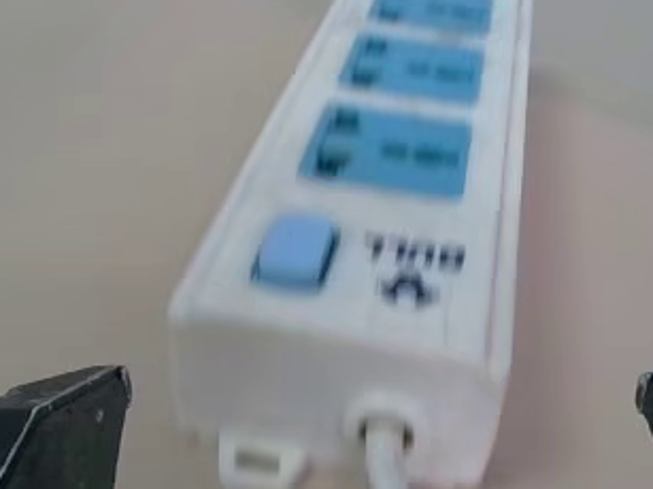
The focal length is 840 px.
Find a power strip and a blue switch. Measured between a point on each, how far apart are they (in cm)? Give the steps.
Power strip: at (341, 302), depth ≈ 14.9 cm
Blue switch: at (298, 243), depth ≈ 15.7 cm
Offset in the image plane ≈ 1.4 cm
Depth offset = 15.7 - 14.9 = 0.8 cm
Distance = √(offset in the image plane² + depth offset²) = √(1.4² + 0.8²) = 1.6 cm
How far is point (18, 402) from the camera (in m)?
0.079
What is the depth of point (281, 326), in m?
0.145
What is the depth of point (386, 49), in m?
0.225
